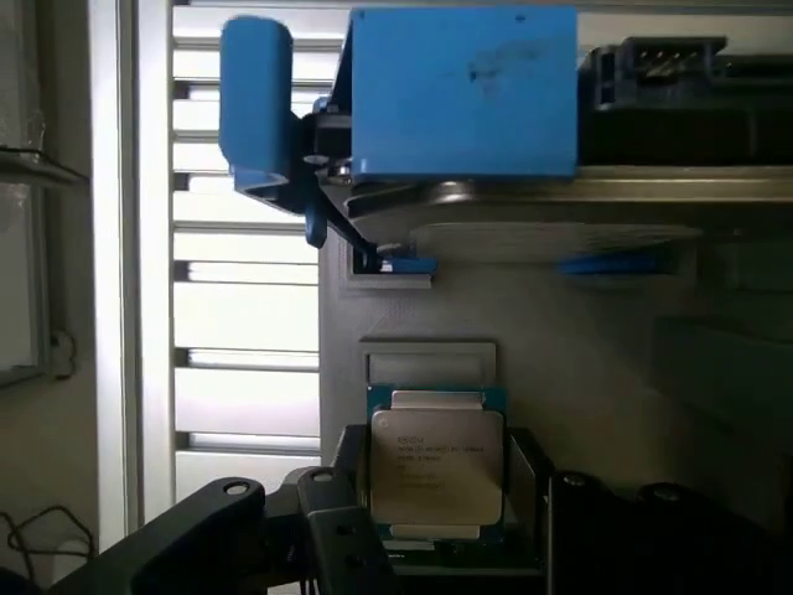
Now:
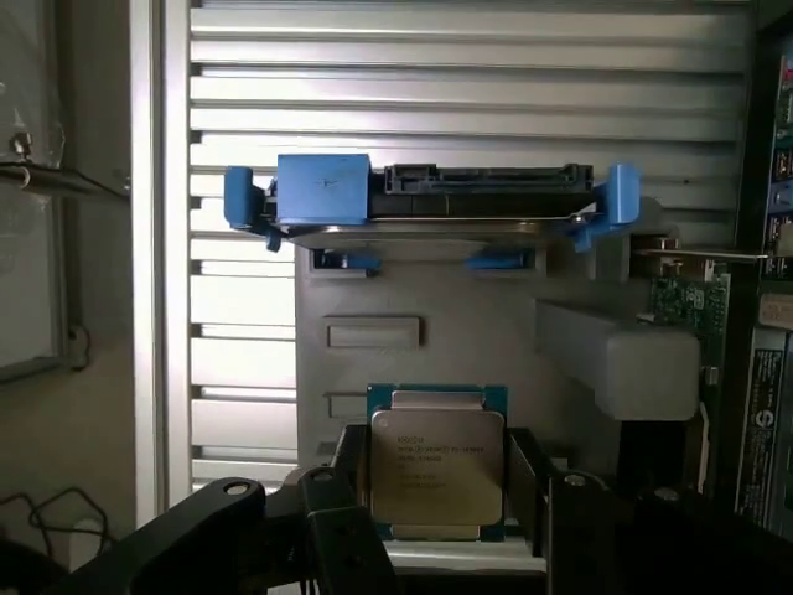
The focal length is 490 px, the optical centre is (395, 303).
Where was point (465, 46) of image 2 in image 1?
out of view
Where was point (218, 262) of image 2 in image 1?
[212, 263]
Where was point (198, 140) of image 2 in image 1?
[185, 96]
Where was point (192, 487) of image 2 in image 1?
hidden
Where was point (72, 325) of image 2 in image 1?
[55, 331]
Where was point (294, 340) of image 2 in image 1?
[317, 371]
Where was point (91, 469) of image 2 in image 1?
[76, 485]
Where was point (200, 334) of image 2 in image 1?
[187, 361]
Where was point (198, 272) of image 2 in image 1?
[184, 277]
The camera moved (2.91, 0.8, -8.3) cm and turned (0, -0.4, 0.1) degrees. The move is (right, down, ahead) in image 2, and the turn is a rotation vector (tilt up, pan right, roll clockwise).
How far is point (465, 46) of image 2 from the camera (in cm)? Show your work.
Same point in image 1: out of view, so can't triangulate
Estimated depth ≈ 28.9 cm
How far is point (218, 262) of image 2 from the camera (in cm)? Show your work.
Same point in image 1: (212, 263)
Lens distortion: small
With the camera's turn undone = (212, 263) rotated by (0, 0.4, -0.1) degrees = (216, 263)
Shift in x = 216 - 218 = -2 px, too small to triangulate
Estimated depth ≈ 30.6 cm
